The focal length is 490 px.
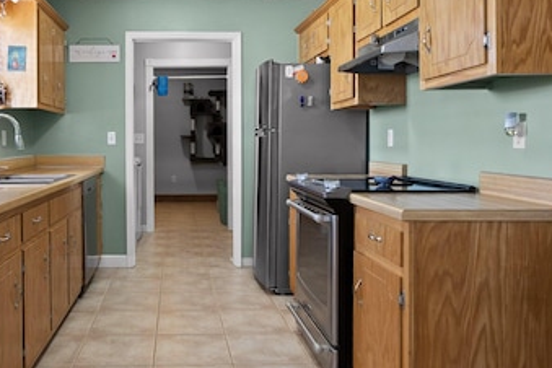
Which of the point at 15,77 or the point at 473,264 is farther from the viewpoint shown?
the point at 15,77

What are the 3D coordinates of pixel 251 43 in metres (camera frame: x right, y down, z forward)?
(-0.23, -1.23, 4.22)

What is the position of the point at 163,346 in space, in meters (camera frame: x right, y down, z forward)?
(-0.62, 0.87, 2.65)

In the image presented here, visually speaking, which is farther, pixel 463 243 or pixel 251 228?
pixel 251 228

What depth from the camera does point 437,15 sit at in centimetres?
213

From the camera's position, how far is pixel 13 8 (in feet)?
9.73

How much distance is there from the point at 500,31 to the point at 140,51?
438 cm

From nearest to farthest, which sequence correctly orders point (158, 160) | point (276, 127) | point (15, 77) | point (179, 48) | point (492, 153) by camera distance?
point (492, 153)
point (15, 77)
point (276, 127)
point (179, 48)
point (158, 160)

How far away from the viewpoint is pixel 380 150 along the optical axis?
3.57 meters

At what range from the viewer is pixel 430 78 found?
2218mm

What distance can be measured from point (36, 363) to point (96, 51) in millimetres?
2612

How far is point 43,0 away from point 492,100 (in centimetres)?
279

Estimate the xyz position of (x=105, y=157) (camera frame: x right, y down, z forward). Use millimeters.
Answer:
(-1480, -229, 4025)

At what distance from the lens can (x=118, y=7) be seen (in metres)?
3.93

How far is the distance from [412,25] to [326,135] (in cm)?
136

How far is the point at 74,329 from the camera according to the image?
109 inches

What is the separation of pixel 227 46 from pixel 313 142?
8.91 feet

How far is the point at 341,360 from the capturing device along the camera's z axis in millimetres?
2353

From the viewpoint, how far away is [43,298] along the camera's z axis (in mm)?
2303

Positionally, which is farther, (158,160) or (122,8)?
(158,160)

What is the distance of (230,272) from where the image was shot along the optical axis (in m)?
4.18

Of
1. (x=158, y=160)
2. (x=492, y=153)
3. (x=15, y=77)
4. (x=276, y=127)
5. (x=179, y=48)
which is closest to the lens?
(x=492, y=153)

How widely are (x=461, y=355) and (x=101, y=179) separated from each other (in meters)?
3.04
